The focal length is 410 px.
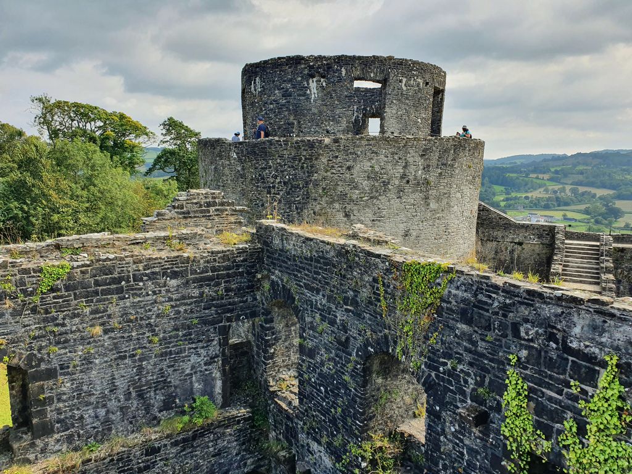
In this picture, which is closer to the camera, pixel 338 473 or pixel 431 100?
pixel 338 473

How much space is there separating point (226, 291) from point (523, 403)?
5.93 meters

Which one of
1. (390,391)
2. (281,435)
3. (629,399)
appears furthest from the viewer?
(281,435)

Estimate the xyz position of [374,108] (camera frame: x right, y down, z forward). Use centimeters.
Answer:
(213, -466, 1489)

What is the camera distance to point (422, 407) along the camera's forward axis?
25.0 ft

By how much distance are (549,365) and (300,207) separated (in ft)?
30.7

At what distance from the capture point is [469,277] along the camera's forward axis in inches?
194

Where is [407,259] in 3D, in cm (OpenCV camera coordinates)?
(128, 31, 574)

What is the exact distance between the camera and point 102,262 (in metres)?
7.48

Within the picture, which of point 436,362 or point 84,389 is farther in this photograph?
point 84,389

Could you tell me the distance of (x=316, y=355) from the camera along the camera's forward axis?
762 centimetres

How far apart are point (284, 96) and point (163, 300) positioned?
9.33m

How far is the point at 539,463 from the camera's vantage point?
4.55 m

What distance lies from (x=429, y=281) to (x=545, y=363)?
1591 millimetres

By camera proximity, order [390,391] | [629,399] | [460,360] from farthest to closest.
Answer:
1. [390,391]
2. [460,360]
3. [629,399]

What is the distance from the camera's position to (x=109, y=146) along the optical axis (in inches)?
1364

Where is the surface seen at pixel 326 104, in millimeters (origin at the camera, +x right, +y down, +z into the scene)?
(383, -4694, 14594)

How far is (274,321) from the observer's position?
8.98m

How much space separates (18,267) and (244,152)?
771cm

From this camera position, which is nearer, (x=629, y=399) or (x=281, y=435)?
(x=629, y=399)

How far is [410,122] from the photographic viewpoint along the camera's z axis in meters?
15.3

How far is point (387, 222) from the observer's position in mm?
13070

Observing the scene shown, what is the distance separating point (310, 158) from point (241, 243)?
4654 mm
